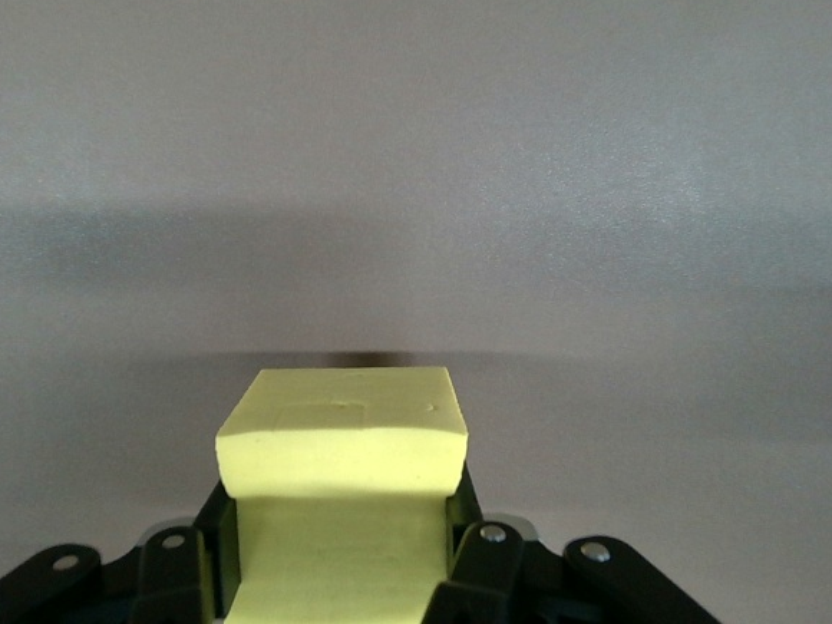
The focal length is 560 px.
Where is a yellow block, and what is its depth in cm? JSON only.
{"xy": [340, 459], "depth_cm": 12.9}
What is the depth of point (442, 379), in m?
0.172
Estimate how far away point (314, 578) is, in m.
0.130
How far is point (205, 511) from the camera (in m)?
0.128
